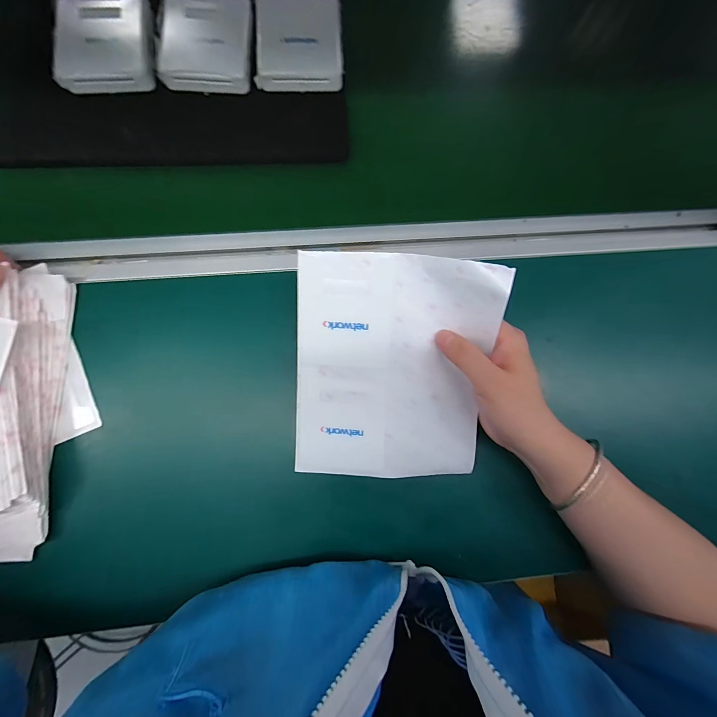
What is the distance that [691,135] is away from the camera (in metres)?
0.45

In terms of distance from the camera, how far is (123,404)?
0.30 m

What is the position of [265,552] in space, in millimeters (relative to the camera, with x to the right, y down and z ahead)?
(-87, 180, 304)

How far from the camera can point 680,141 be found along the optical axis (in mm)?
464

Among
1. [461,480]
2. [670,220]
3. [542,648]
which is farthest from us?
[670,220]

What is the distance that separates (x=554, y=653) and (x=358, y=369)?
0.747 ft

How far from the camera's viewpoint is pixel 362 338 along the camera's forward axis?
26.6 centimetres

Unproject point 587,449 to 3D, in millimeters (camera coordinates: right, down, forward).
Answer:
(173, 69, 248)

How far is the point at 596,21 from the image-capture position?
1.783 feet

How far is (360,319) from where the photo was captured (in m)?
0.26

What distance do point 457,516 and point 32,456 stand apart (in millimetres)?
360

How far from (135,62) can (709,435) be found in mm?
820

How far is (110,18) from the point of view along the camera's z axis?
1.029 ft

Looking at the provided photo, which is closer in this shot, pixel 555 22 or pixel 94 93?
pixel 94 93

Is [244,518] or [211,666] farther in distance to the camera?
[244,518]

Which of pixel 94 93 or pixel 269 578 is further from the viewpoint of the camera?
pixel 94 93

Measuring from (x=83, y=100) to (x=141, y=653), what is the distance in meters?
0.47

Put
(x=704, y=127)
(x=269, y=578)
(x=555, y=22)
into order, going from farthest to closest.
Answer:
1. (x=555, y=22)
2. (x=704, y=127)
3. (x=269, y=578)

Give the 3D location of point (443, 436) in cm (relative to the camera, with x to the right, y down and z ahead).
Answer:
(7.5, 6.9, 28.8)

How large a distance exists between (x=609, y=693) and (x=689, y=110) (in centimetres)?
68.9

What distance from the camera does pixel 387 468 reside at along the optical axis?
285 mm

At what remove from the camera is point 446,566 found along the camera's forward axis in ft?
0.95

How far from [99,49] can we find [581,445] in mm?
552
